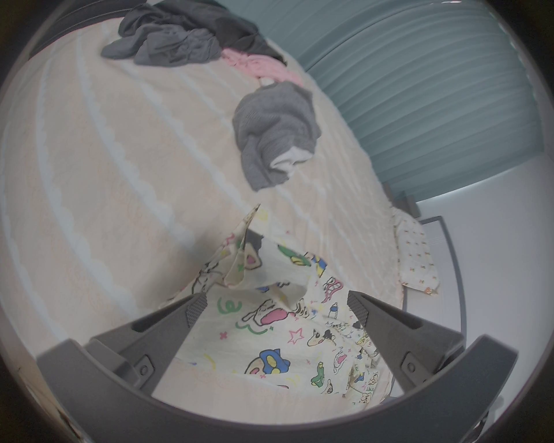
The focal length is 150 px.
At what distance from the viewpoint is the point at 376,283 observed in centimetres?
42.2

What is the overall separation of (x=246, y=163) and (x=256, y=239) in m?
0.121

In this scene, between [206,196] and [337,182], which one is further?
[337,182]

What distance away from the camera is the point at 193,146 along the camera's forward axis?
0.156m

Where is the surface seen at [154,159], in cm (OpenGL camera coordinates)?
(-12.7, 6.5, -12.2)

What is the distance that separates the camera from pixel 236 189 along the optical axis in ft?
0.599

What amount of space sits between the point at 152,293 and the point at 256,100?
252 millimetres

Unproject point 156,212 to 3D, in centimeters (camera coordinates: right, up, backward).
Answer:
(-11.0, 0.8, -11.6)

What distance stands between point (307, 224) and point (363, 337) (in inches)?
11.49

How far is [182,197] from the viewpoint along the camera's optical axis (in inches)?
5.34

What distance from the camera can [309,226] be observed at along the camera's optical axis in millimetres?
246

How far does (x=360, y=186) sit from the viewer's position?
55.4 centimetres

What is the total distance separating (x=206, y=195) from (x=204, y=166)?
38 millimetres

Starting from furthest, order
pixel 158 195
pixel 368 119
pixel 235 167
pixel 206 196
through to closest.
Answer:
pixel 368 119 → pixel 235 167 → pixel 206 196 → pixel 158 195

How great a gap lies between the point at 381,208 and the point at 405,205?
86.3cm

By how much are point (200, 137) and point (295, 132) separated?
129 millimetres

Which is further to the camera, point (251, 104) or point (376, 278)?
point (376, 278)

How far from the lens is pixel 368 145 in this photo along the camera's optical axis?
1.173 metres

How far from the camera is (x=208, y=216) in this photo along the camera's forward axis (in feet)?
0.493

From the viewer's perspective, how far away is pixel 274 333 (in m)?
0.139

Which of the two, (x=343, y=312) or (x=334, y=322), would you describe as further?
(x=343, y=312)

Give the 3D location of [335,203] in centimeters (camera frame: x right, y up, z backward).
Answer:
(14.3, 4.3, -34.3)

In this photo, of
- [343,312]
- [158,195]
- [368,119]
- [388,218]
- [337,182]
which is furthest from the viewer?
[368,119]
